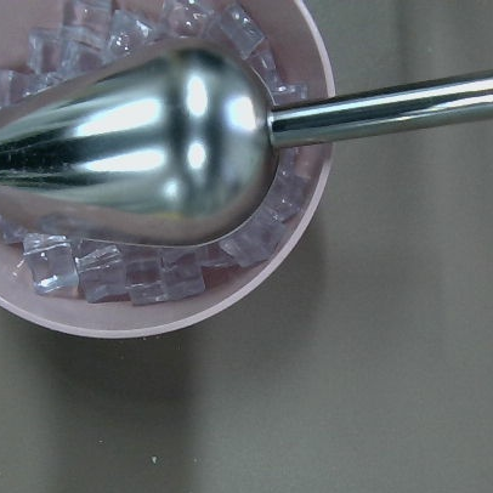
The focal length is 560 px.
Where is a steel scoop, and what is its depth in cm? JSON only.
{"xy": [148, 151], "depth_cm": 24.4}
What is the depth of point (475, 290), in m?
0.344
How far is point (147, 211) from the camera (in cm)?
25.3
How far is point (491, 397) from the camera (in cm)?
34.2
